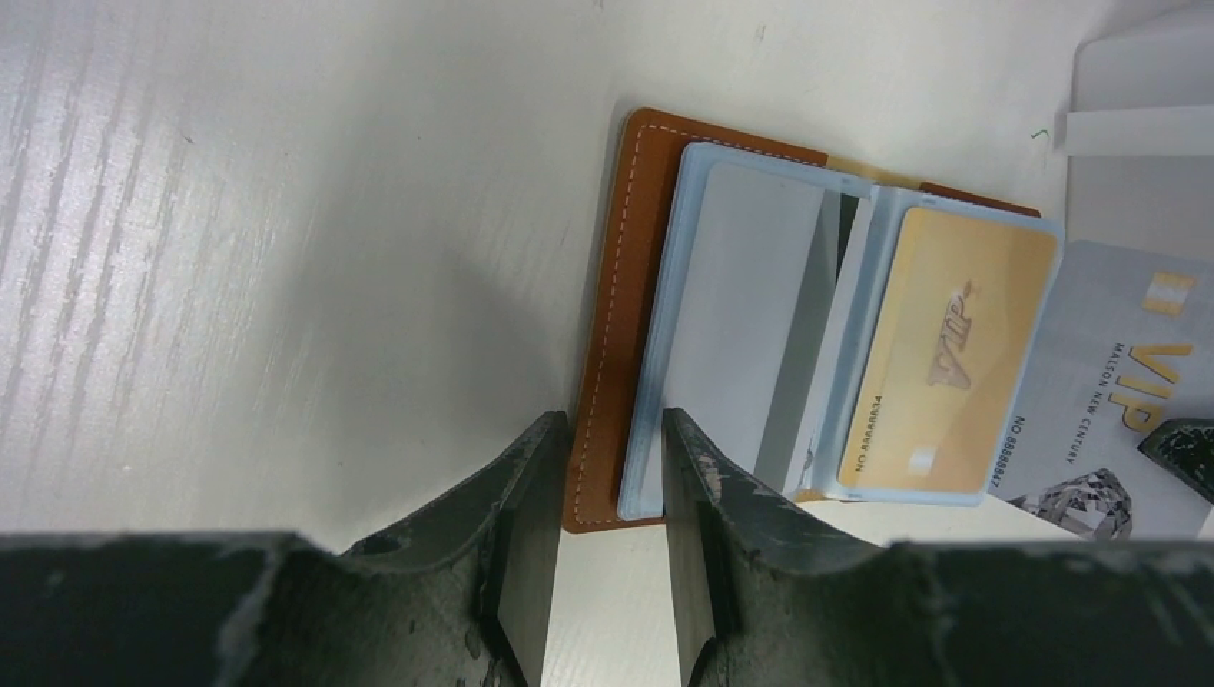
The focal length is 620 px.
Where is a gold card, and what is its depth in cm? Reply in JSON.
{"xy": [971, 268], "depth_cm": 17.7}
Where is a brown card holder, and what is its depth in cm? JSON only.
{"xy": [659, 132], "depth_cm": 13.3}
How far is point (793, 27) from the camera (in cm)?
14.4
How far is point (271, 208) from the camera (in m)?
0.107
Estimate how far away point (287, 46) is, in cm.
10.2
